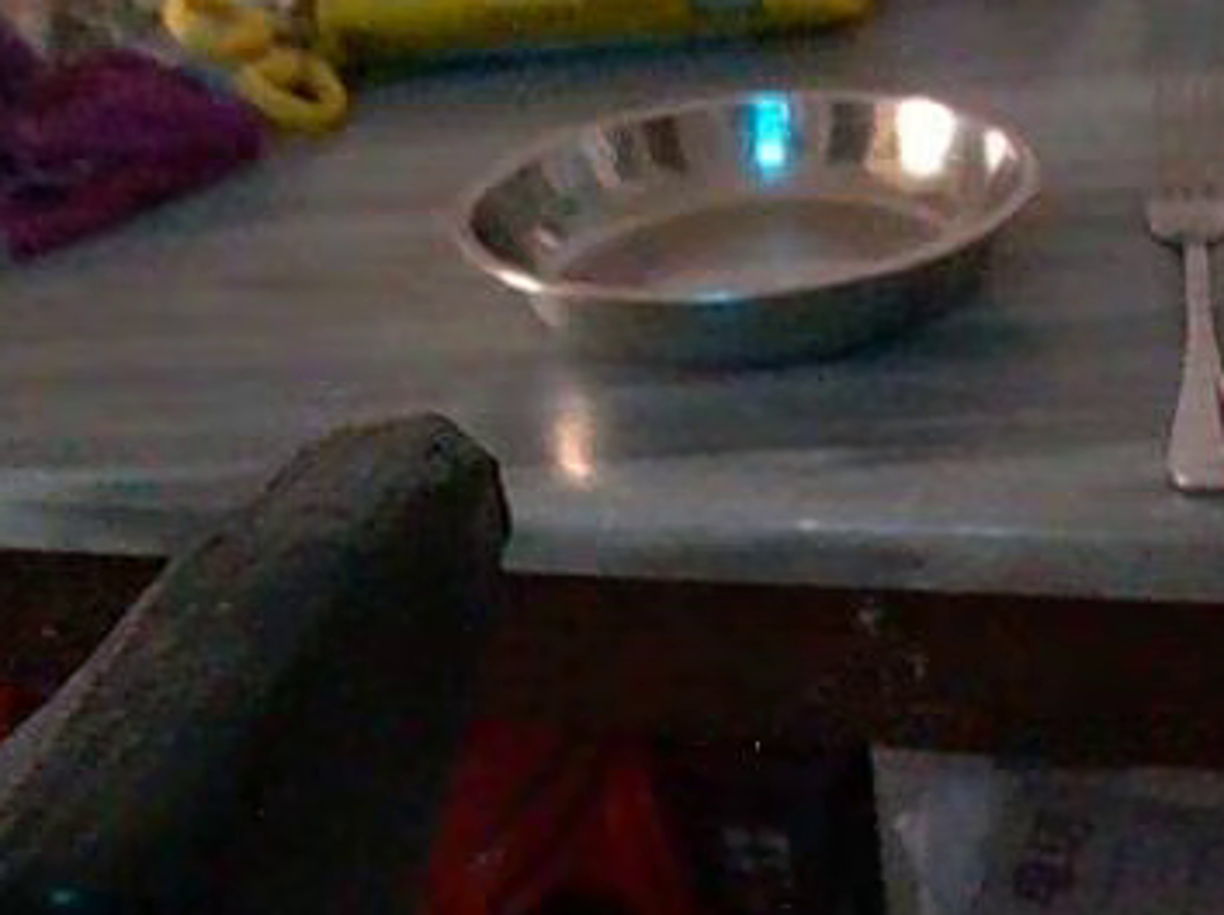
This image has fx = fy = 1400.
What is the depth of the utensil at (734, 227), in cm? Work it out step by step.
True span ≈ 13.6 cm
Endpoints: (459, 227), (1000, 227)
Span in the image = 1000 - 459 = 541 px
Depth = focal length × true span / span in the image = 1400 × 13.6 / 541 = 35.2 cm
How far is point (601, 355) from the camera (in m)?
0.345
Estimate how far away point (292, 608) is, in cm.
7.2
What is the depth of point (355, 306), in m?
0.389
